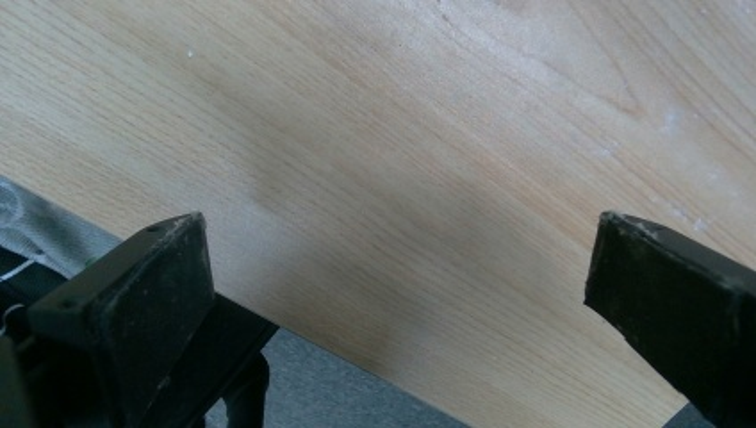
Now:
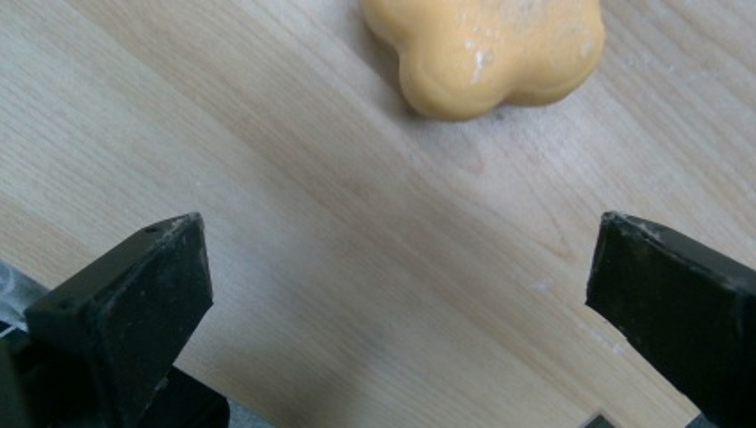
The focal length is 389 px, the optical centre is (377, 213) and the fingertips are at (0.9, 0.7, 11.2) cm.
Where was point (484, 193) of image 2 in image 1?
[529, 37]
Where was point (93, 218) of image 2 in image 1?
[78, 108]
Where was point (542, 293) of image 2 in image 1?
[606, 160]
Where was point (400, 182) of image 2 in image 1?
[427, 30]
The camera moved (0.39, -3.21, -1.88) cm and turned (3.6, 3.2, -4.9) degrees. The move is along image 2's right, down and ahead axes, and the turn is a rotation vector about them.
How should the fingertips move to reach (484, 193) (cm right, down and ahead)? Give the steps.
Match in image 1: (529, 37)
Lens distortion: small
With the camera's turn undone = (529, 37) rotated by (-3.6, -3.2, 4.9) degrees = (514, 81)
Shift in y = 81 − 193 = -112 px
Pixels from centre = 81 − 213 = -132 px
Depth = (focal length × move down − pixels from centre × move ahead) ÷ shift = (389 × (-3.21) − (-132) × (-1.88)) ÷ (-112) = (-1248.69 − 248.16) ÷ (-112) = -1496.85 ÷ (-112) = 13.4 cm
Right of the camera = (x − centre x) × depth ÷ focal length = (484 − 377) × 13.4 ÷ 389 = 3.7 cm
Down from the camera = (y − centre y) × depth ÷ focal length = (193 − 213) × 13.4 ÷ 389 = -0.7 cm
Offset = (right, down, depth) − fingertips = (3.7, -0.7, 13.4) − (0.9, 0.7, 11.2) = (2.8, -1.4, 2.2) cm
Between the fingers? no
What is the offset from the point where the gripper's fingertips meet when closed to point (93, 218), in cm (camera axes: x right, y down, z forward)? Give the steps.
Match in image 1: (78, 108)
Lens distortion: small
With the camera's turn undone = (78, 108) rotated by (-3.6, -3.2, 4.9) degrees = (57, 103)
Shift in y = 103 − 218 = -115 px
Pixels from centre = 103 − 213 = -110 px
Depth = (focal length × move down − pixels from centre × move ahead) ÷ shift = (389 × (-3.21) − (-110) × (-1.88)) ÷ (-115) = (-1248.69 − 206.8) ÷ (-115) = -1455.49 ÷ (-115) = 12.7 cm
Right of the camera = (x − centre x) × depth ÷ focal length = (93 − 377) × 12.7 ÷ 389 = -9.3 cm
Down from the camera = (y − centre y) × depth ÷ focal length = (218 − 213) × 12.7 ÷ 389 = 0.2 cm
Offset = (right, down, depth) − fingertips = (-9.3, 0.2, 12.7) − (0.9, 0.7, 11.2) = (-10.2, -0.5, 1.5) cm
Between the fingers? no
